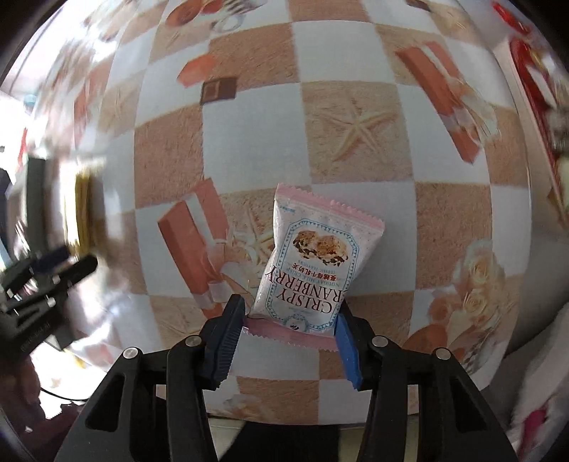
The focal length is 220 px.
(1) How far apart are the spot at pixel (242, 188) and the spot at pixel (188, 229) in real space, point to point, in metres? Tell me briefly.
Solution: approx 0.041 metres
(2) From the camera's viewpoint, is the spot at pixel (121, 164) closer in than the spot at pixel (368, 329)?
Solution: no
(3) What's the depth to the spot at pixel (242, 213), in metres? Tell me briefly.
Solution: 0.115 metres or so.
